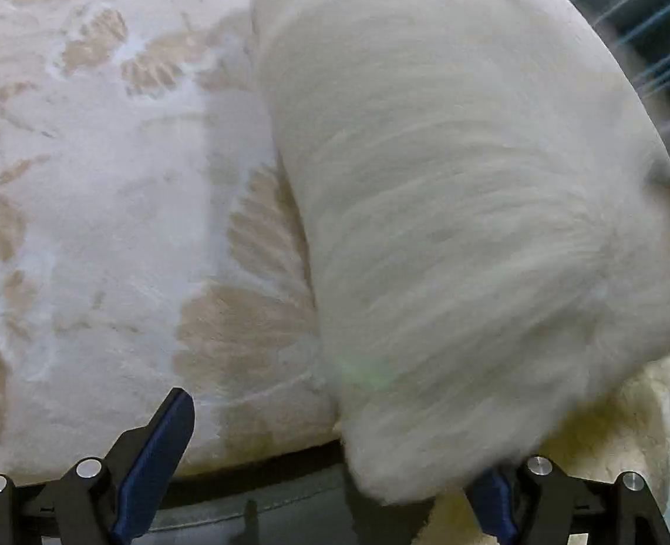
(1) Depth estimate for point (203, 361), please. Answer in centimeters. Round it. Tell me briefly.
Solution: Point (203, 361) lies at roughly 13 centimetres from the camera.
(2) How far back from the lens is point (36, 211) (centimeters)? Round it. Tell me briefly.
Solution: From where the picture was taken, point (36, 211) is about 11 centimetres away.
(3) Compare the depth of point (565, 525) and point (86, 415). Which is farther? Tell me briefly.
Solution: Given point (565, 525) and point (86, 415), the farther one from the lens is point (86, 415).
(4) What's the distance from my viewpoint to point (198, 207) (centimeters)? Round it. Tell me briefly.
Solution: From the lens, point (198, 207) is about 14 centimetres away.
